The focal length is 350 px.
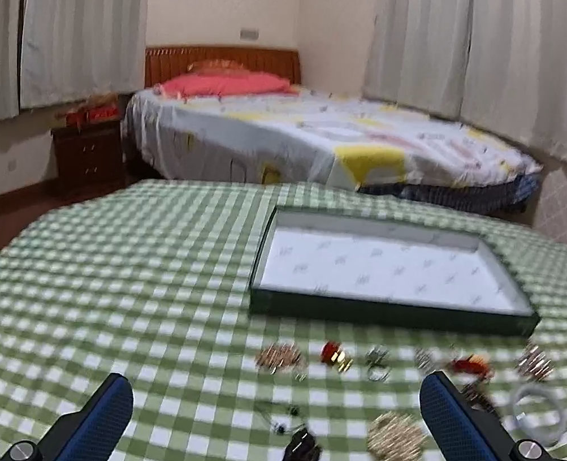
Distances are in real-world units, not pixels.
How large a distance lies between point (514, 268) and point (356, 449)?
0.42 meters

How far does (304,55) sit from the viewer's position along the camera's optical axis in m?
2.85

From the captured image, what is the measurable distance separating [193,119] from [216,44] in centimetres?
158.5

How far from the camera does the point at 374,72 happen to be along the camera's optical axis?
7.273ft

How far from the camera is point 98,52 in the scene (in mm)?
1940

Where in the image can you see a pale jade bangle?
(539, 413)

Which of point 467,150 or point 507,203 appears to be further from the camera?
point 507,203

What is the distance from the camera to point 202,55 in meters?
2.42

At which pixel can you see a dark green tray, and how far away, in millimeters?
(391, 314), 322 millimeters

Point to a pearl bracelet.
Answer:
[397,449]

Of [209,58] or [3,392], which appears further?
[209,58]

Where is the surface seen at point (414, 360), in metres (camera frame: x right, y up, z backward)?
(0.124, -0.118, -0.292)

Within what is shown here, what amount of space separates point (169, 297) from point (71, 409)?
0.545 feet

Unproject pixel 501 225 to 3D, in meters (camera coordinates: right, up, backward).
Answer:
(0.494, 0.026, -0.681)

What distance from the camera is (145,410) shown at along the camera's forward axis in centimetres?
22.6

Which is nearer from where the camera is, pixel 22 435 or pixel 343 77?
pixel 22 435

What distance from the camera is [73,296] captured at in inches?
13.54

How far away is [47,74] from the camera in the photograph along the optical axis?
1749 mm

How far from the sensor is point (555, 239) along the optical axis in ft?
4.79

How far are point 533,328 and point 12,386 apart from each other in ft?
1.77
